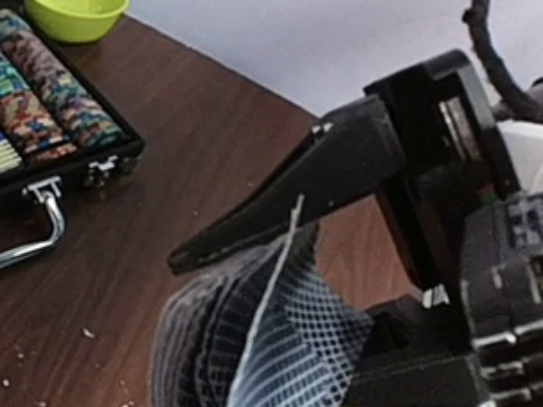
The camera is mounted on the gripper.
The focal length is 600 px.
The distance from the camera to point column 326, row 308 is 0.174 meters.
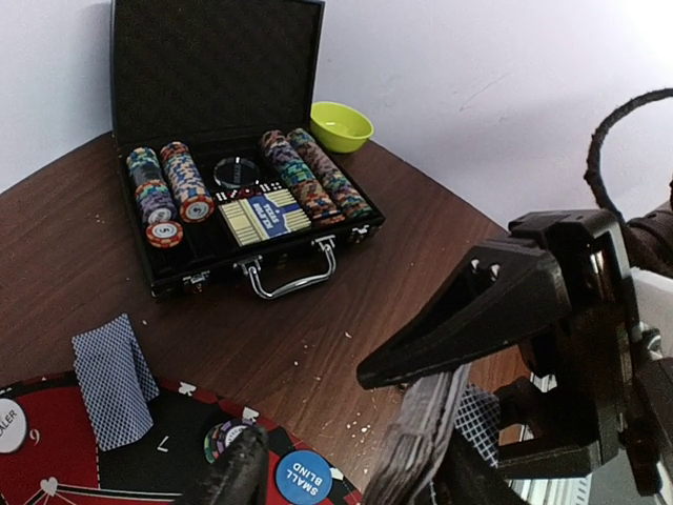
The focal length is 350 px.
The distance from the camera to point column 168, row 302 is 0.316 meters.
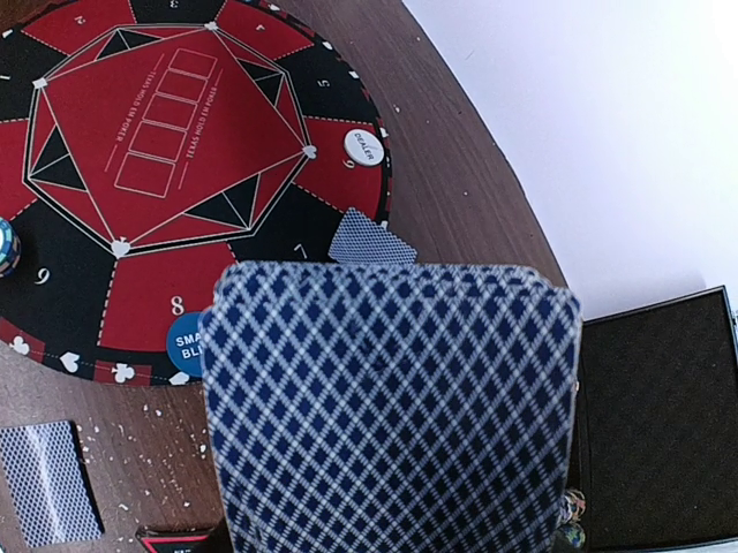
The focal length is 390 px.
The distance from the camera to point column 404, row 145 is 0.451 meters.
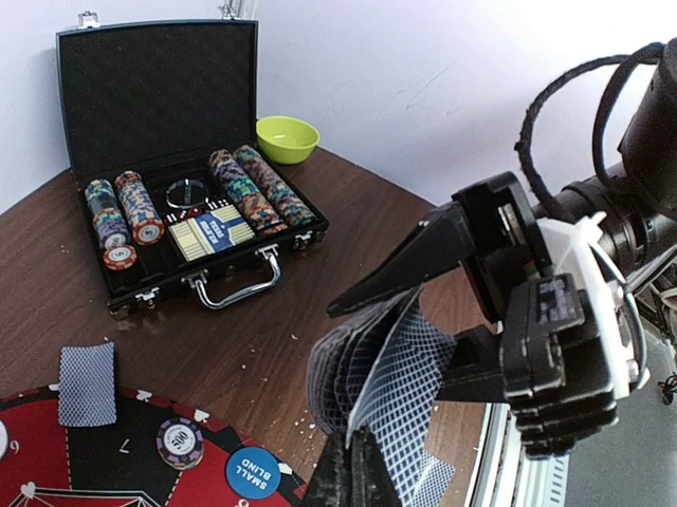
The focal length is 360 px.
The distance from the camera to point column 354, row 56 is 0.592 meters.
